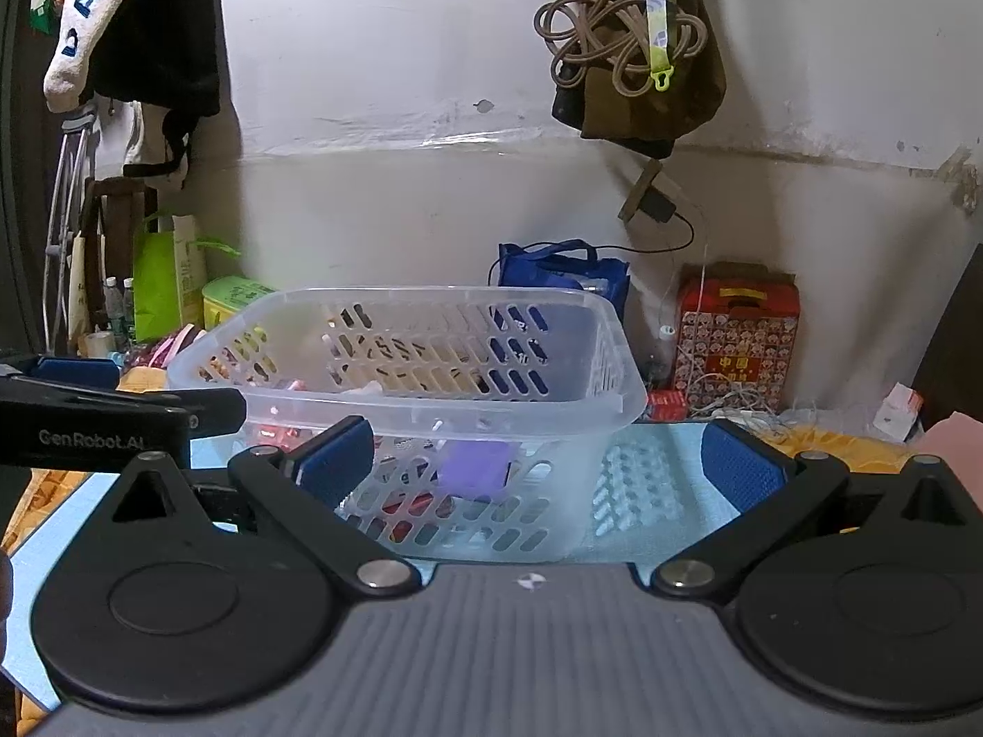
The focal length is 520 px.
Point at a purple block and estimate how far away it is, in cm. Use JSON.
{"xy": [476, 464], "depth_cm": 25.8}
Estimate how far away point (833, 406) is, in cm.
108.4
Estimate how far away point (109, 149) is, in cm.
109.4
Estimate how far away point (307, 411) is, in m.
0.234
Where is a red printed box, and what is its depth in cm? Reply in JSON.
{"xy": [736, 332], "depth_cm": 101.0}
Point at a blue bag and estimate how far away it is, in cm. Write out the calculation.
Pixel: (567, 270)
Opposite edges: (498, 251), (628, 288)
Span in the image = √((628 − 498)² + (288 − 251)²) = 135 px
Actual span ≈ 27.1 cm
Distance = focal length × actual span / span in the image = 520 × 27.1 / 135 = 104.4 cm
